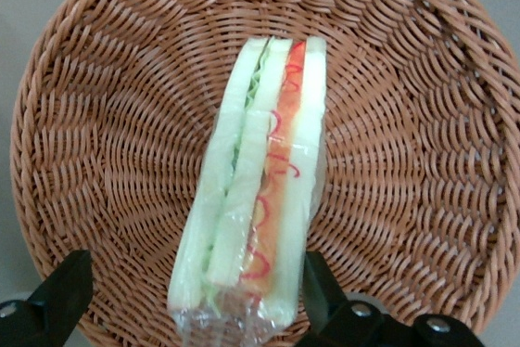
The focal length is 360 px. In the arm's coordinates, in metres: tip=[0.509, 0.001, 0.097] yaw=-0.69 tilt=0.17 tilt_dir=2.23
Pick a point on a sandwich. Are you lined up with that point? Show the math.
Sandwich: pixel (257, 193)
Where the gripper would land: (200, 256)
Offset right in the image ≈ 0.027 m
Offset up in the image ≈ 0.031 m
Image right, in the arm's axes = (cos(yaw), sin(yaw)) = (cos(-0.69), sin(-0.69)) = (0.771, -0.637)
Image up, in the arm's axes = (-sin(yaw), cos(yaw)) = (0.637, 0.771)
Move = offset right * image right + offset up * image up = 0.027 * (0.771, -0.637) + 0.031 * (0.637, 0.771) = (0.041, 0.007) m
Goal = tip + move = (0.509, 0.001) + (0.041, 0.007) = (0.550, 0.008) m
Length of the move = sqrt(0.041^2 + 0.007^2) = 0.042 m
Lined up (within 0.02 m)? 0.042 >= 0.02, so no
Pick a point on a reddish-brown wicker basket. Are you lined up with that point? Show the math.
Reddish-brown wicker basket: pixel (105, 147)
Where the gripper would land: (200, 256)
Offset right in the image ≈ -0.089 m
Offset up in the image ≈ 0.037 m
Image right, in the arm's axes = (cos(yaw), sin(yaw)) = (cos(-0.69), sin(-0.69)) = (0.771, -0.637)
Image up, in the arm's axes = (-sin(yaw), cos(yaw)) = (0.637, 0.771)
Move = offset right * image right + offset up * image up = -0.089 * (0.771, -0.637) + 0.037 * (0.637, 0.771) = (-0.045, 0.085) m
Goal = tip + move = (0.509, 0.001) + (-0.045, 0.085) = (0.464, 0.086) m
Length of the move = sqrt((-0.045)^2 + 0.085^2) = 0.096 m
Lined up (within 0.02 m)? 0.096 >= 0.02, so no
